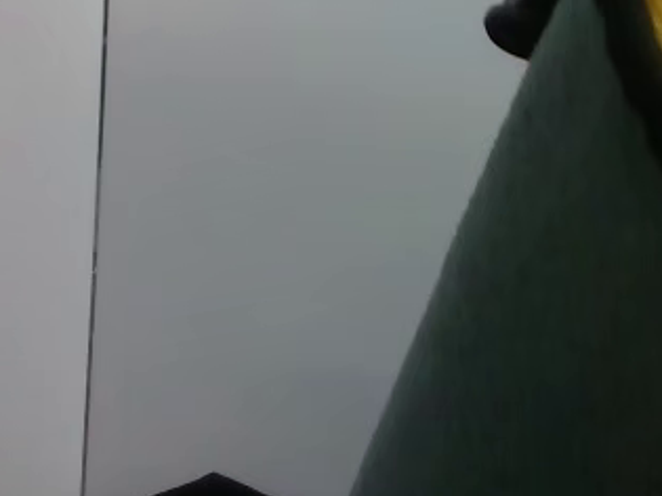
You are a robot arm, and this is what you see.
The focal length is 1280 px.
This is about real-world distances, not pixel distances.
How far do you reckon the spot at pixel column 74, row 404 is from the spot at pixel column 225, row 110? 9.2 in
Between the spot at pixel column 131, row 288 and the spot at pixel column 11, row 164, what's the distance? 6.2 in
Range to the spot at pixel column 72, row 249? 35.0 in
I'd like the distance from the camera to the spot at pixel column 11, row 164. 31.4 in
camera to the spot at pixel column 280, row 257 distance pls 35.7 in
